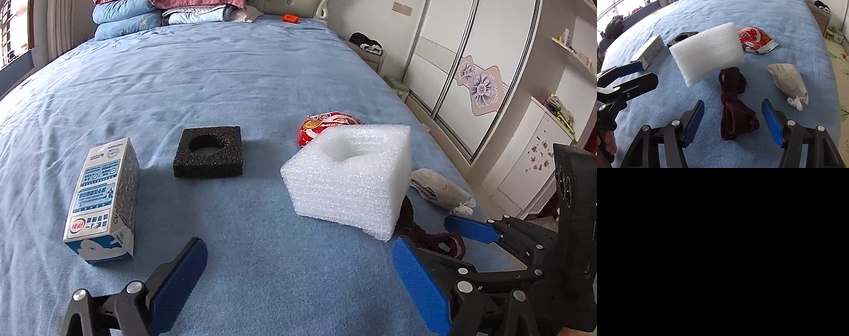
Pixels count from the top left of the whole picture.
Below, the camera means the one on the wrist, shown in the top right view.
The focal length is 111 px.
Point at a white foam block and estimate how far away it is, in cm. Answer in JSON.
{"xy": [707, 51], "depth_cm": 12.2}
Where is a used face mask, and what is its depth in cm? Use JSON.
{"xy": [788, 78], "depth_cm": 13.4}
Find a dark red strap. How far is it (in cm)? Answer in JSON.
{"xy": [732, 89], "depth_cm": 14.1}
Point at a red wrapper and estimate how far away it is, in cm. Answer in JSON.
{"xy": [756, 39], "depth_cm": 22.8}
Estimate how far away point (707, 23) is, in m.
0.356
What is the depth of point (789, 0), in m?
0.604
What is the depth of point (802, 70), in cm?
17.7
